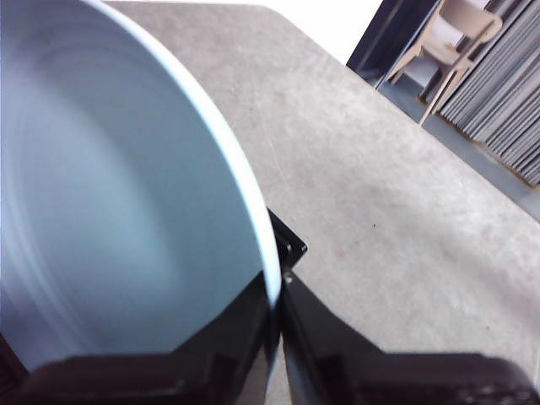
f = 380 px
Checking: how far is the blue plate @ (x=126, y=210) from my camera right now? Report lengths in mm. 160
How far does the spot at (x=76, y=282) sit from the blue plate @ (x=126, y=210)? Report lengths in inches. 2.1
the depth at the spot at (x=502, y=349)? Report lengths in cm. 45.3
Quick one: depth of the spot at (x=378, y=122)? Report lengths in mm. 733
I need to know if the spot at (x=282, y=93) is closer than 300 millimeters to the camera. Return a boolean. False
